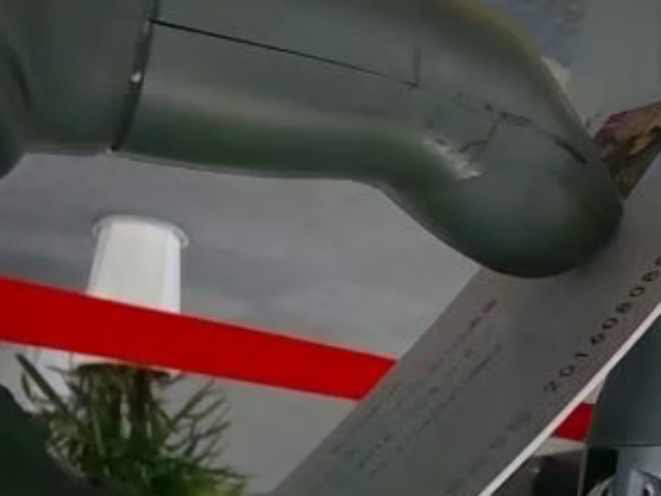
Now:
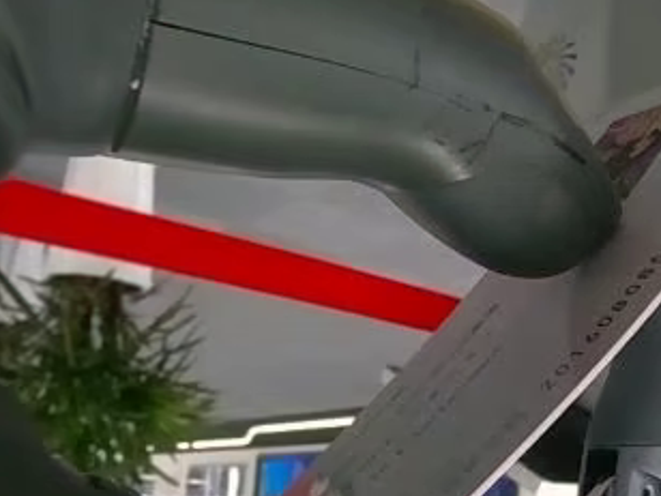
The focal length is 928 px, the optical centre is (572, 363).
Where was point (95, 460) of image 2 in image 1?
out of view
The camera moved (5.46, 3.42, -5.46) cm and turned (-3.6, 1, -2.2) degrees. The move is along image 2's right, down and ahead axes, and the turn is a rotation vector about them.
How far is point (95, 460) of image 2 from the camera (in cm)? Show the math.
In image 1: out of view, so can't triangulate
Depth by eye ≈ 276.6 cm
